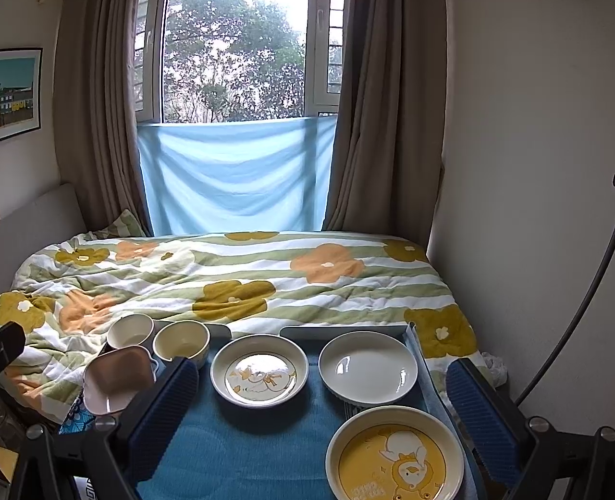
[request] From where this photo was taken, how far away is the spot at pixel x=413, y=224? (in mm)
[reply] 1479 millimeters
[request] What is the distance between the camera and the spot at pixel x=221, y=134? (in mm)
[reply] 1507 millimeters
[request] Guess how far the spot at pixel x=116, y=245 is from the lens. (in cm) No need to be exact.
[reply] 128 centimeters
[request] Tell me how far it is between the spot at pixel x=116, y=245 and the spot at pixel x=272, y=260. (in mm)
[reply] 834 millimeters
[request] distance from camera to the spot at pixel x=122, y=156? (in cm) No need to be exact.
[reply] 144 centimeters
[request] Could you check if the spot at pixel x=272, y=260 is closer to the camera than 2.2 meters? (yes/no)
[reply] yes
